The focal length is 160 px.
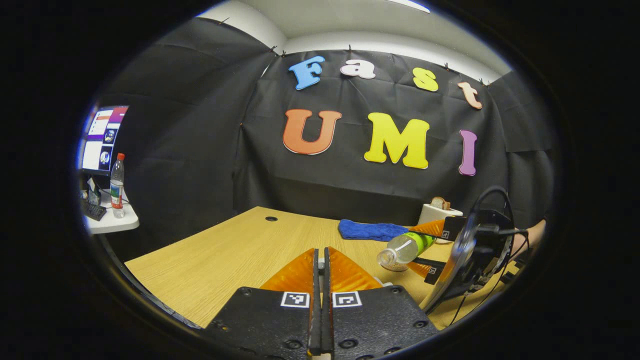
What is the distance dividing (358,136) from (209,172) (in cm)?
78.0

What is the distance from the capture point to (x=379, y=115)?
2.419 feet

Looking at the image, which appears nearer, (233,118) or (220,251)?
(220,251)

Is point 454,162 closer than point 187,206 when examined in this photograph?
No

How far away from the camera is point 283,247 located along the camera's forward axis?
0.408m

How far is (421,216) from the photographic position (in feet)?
2.052

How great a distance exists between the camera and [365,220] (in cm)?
73.8

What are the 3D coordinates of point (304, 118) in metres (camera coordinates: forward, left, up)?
(0.817, 0.087, 0.421)

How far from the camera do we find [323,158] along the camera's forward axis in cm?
77.6

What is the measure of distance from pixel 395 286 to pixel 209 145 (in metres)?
0.868

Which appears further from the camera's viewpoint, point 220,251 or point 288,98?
point 288,98

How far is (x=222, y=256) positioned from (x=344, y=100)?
0.963 metres

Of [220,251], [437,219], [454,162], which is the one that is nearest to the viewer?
[220,251]

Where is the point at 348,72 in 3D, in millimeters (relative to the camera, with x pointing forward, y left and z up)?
(782, -187, 831)

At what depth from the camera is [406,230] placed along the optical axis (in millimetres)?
579

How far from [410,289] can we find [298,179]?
2.277ft

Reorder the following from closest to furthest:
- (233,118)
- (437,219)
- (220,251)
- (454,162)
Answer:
(220,251) → (437,219) → (454,162) → (233,118)

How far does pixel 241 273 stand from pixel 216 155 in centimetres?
68.1

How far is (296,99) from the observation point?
834 millimetres

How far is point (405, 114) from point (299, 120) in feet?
1.946

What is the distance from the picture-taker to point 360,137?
0.753 meters

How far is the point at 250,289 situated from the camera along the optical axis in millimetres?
65

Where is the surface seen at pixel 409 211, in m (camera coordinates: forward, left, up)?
(0.696, -0.446, -0.152)
